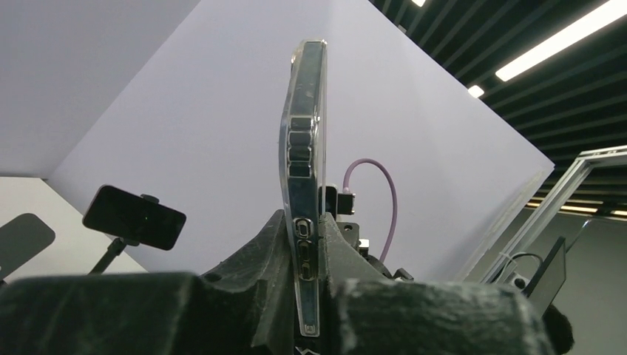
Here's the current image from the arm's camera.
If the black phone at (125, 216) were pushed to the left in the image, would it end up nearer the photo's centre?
no
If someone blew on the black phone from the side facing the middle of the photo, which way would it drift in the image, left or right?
left
